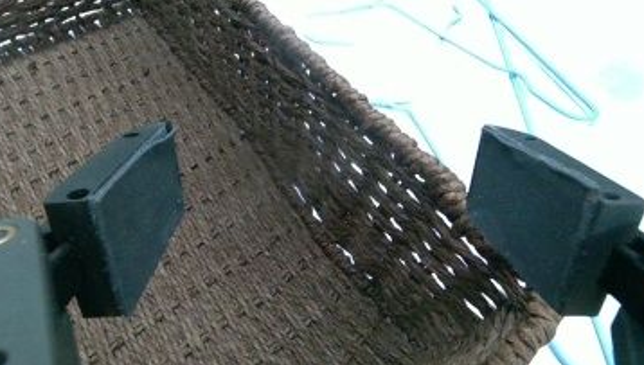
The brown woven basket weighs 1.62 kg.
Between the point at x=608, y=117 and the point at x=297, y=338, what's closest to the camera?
the point at x=297, y=338
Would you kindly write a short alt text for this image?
Open gripper jaws above the edge of a woven basket.
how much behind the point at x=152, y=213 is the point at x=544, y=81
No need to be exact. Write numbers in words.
two hundred seventy-seven millimetres
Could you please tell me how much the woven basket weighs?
1.62 kg
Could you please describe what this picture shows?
A gripper's two dark jaws are open over a brown woven basket, with light blue cord lying on a white surface beside it.
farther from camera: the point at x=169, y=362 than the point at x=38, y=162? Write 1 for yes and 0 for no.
0
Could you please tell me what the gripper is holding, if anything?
It isn't holding anything.
